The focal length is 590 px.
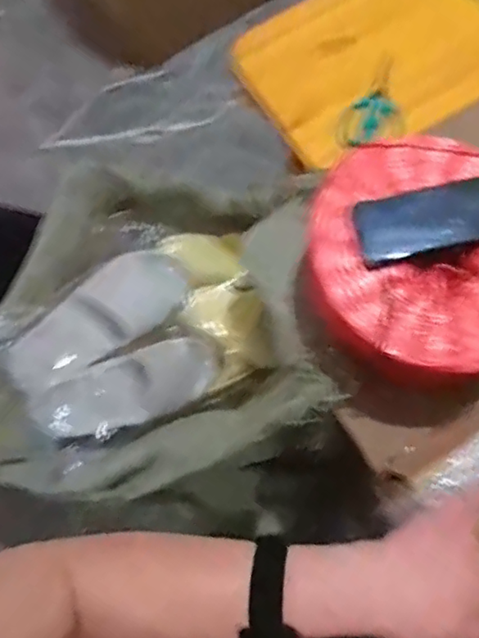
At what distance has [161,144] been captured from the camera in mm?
1718

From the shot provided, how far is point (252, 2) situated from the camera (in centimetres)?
181.9

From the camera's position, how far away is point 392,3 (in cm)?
90.4

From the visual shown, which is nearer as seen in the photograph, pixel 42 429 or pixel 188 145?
pixel 42 429

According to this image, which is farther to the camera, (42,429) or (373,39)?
(373,39)

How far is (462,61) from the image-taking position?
0.868 meters

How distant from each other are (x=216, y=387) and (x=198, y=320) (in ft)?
0.384

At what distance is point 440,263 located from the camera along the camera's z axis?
2.081ft

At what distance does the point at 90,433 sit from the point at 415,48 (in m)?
0.738

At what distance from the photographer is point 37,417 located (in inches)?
31.67

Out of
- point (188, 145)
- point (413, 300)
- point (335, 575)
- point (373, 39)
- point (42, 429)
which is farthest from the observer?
point (188, 145)

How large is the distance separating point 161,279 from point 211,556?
547 millimetres

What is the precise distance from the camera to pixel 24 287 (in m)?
0.848

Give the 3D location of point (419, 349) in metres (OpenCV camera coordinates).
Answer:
(0.202, 0.033, 0.643)

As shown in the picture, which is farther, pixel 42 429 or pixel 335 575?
pixel 42 429

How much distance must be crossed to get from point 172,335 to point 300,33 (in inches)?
19.32

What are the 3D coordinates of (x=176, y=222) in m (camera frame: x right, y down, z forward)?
(-0.094, -0.152, 0.939)

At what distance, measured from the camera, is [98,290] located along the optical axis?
0.875m

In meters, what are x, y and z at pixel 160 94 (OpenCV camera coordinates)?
(-0.216, -0.641, 1.715)

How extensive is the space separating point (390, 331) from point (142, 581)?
0.389 metres

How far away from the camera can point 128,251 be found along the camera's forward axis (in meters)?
0.887

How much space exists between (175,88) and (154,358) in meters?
1.105

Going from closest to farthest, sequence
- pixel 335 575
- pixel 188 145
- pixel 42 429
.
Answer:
pixel 335 575 → pixel 42 429 → pixel 188 145
